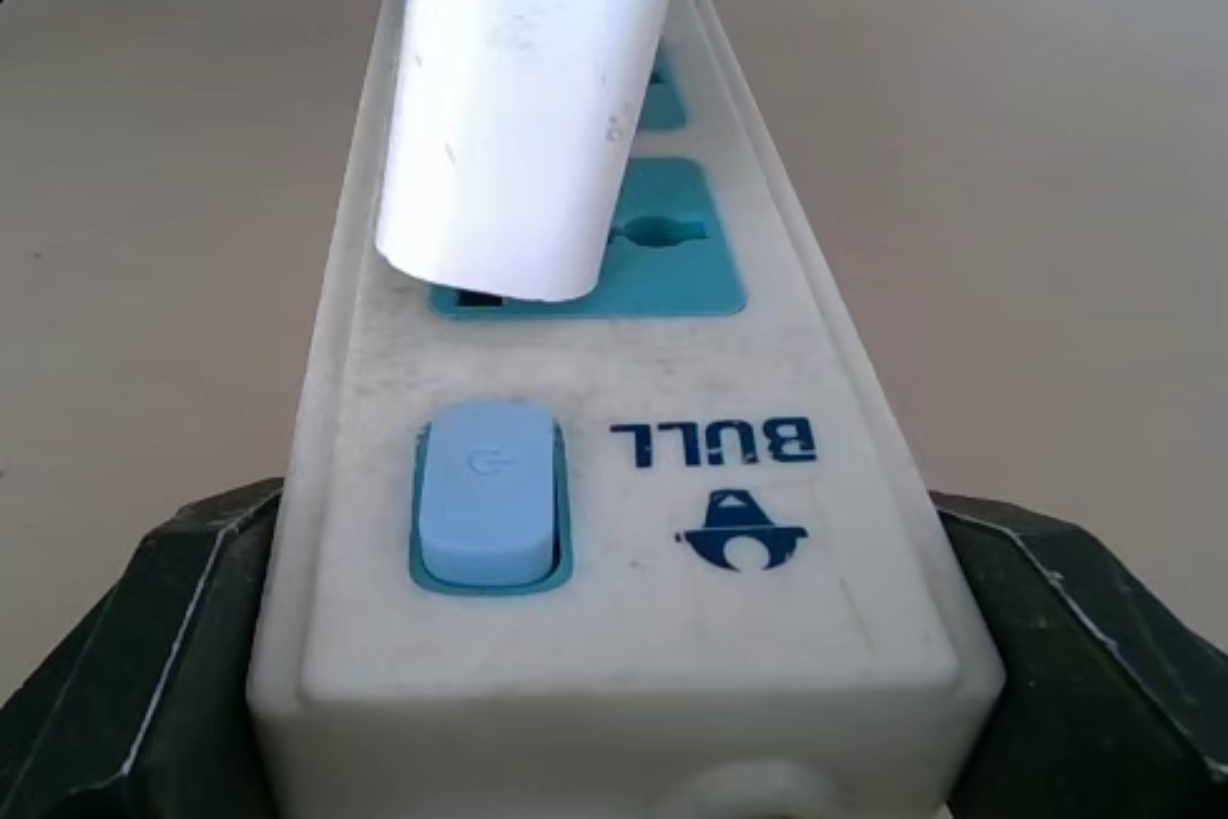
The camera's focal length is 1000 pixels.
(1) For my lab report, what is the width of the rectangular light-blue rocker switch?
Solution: 1.1 cm.
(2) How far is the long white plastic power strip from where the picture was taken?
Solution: 7.6 cm.
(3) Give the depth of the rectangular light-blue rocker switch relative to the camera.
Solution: 7.7 cm.
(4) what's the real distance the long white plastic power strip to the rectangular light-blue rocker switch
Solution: 1.1 cm.
